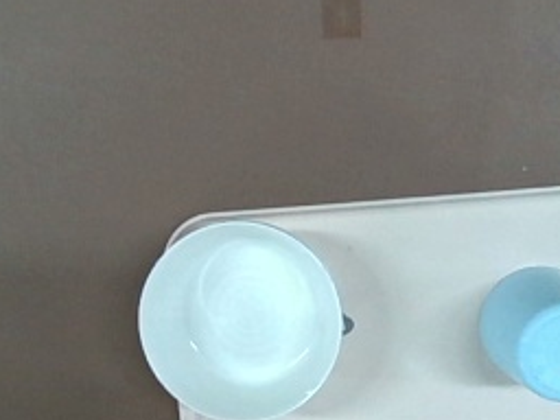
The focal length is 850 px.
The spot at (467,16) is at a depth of 20.6 inches.
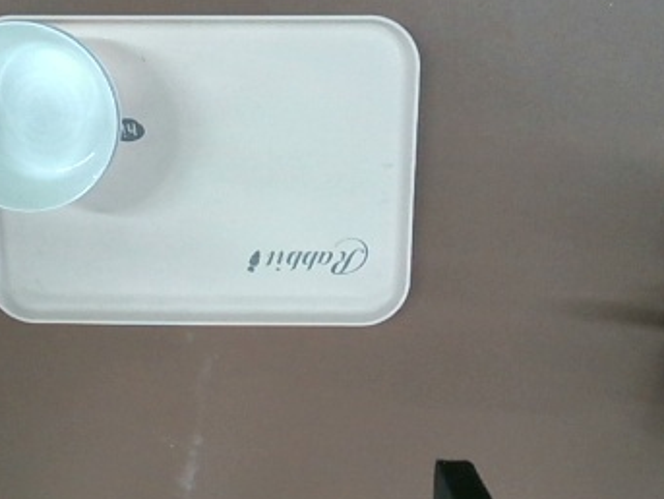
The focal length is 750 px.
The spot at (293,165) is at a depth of 20.4 inches.
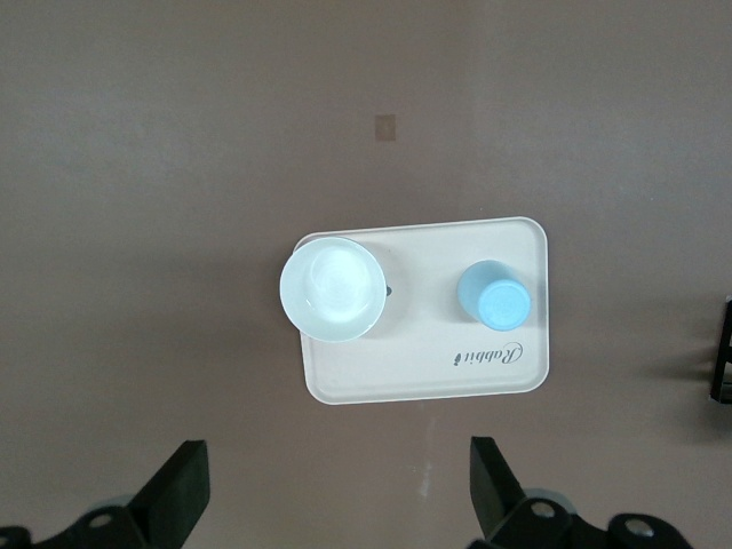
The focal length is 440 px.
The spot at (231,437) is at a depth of 23.0 inches.
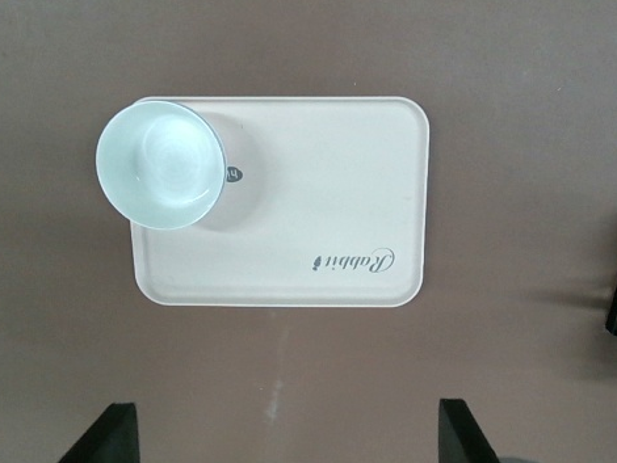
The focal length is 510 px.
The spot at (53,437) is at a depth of 24.1 inches.
